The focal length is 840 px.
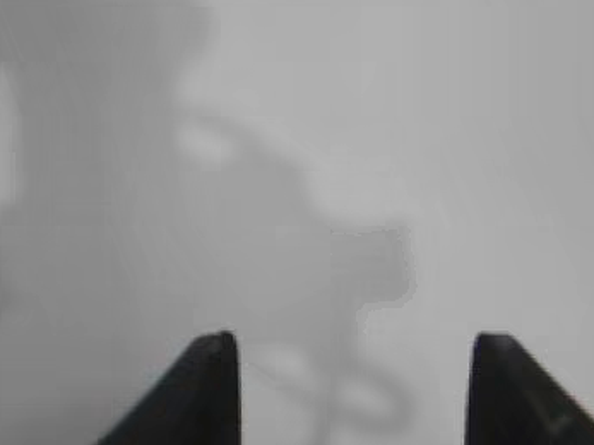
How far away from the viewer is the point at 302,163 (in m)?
0.259

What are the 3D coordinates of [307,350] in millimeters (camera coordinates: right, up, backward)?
(3, -38, -254)

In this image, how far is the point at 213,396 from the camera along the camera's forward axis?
0.328 ft

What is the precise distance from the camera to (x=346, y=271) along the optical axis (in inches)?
10.03

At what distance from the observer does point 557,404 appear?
0.314 feet

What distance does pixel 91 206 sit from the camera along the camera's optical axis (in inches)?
10.38

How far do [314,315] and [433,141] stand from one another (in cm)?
6.4

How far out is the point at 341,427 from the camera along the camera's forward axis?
0.251 metres

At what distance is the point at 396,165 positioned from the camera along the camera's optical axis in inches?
10.10

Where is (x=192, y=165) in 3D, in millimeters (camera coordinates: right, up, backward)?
(-32, 18, -262)

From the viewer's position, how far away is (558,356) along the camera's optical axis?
0.247 meters

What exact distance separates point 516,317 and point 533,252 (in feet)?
0.066

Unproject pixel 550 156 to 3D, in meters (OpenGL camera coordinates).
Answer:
(0.077, 0.020, -0.252)

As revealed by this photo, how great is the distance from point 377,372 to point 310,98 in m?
0.086

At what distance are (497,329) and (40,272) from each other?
0.457ft

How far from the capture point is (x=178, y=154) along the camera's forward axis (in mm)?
263

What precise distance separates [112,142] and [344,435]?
11.4cm

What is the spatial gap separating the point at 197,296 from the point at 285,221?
0.035 meters
